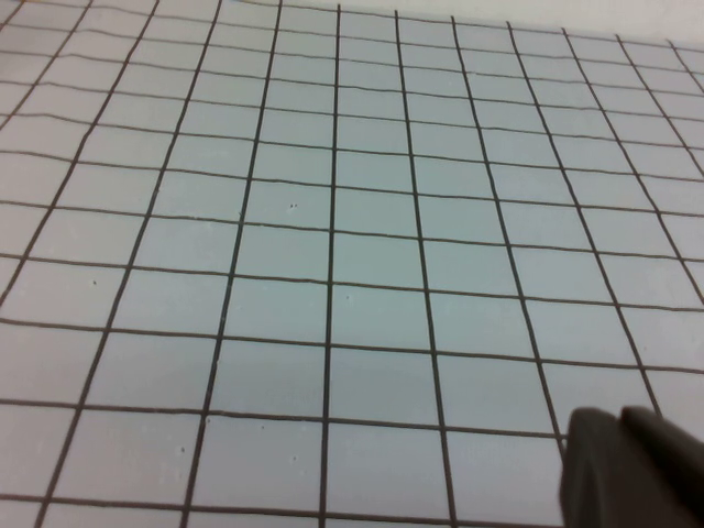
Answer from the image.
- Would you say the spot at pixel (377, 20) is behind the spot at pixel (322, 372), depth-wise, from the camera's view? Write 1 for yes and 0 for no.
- 1
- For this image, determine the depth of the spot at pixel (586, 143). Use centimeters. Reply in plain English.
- Seen from the camera, the spot at pixel (586, 143) lies at a depth of 59.5 cm.
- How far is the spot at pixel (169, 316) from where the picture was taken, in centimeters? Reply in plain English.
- Measured from the camera, the spot at pixel (169, 316) is 39.1 cm away.
